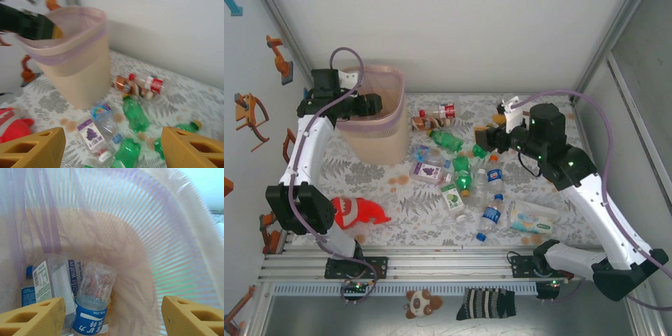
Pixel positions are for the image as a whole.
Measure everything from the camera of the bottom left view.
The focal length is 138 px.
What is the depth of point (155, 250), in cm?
19.5
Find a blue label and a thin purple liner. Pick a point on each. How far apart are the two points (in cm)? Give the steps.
Blue label: at (89, 319), depth: about 23.5 cm
Thin purple liner: at (52, 210), depth: about 21.1 cm
Gap across the image: about 18.8 cm
Depth gap = 23.5 - 21.1 = 2.4 cm
Straight-line distance = sqrt(gap across the image^2 + depth gap^2) = sqrt(18.8^2 + 2.4^2) = 19.0 cm
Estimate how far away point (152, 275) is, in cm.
20.4
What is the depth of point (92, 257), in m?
0.343
